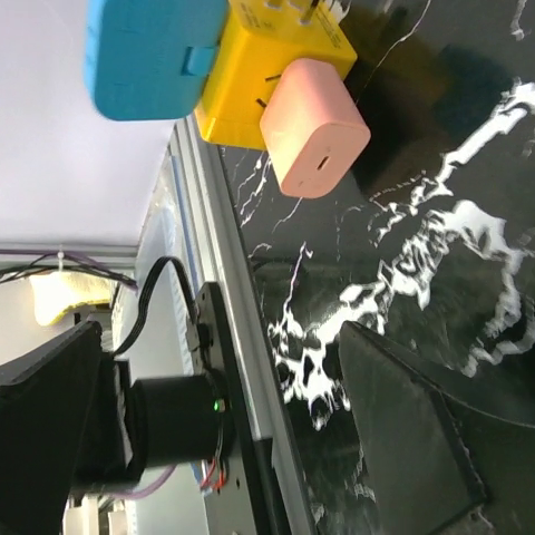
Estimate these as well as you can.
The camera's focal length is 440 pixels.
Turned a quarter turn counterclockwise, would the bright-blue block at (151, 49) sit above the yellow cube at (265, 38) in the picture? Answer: no
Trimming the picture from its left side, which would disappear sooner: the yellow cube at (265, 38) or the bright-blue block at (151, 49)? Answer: the bright-blue block
